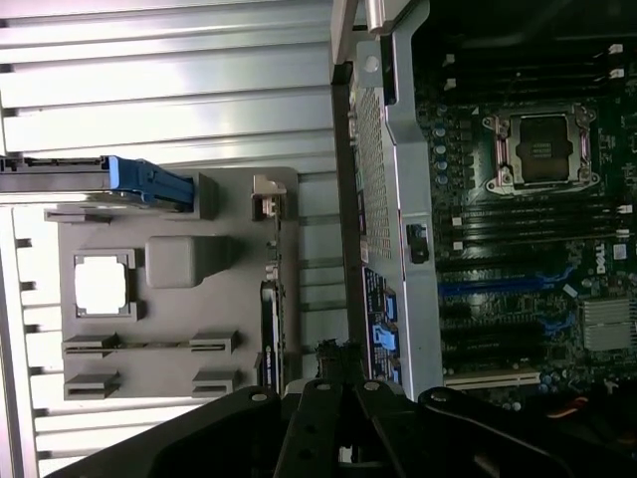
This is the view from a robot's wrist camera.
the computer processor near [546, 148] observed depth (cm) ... 34
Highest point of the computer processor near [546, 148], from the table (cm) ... 2
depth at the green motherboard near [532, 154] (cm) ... 34
